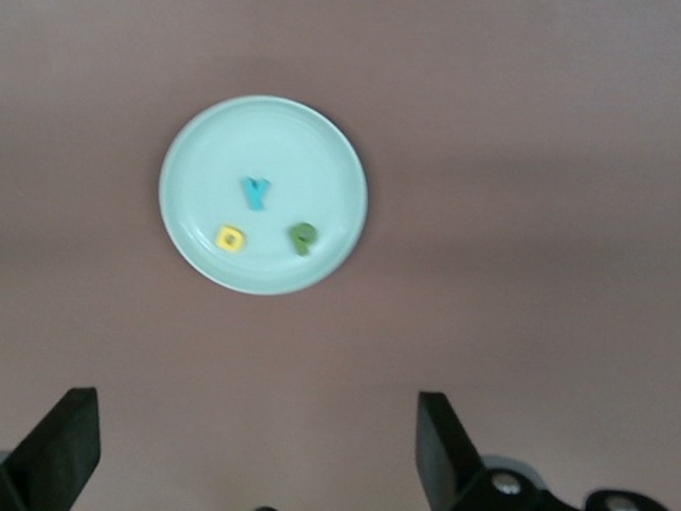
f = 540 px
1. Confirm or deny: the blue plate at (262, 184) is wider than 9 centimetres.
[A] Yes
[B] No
[A]
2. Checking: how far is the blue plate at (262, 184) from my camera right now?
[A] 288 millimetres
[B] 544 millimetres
[B]
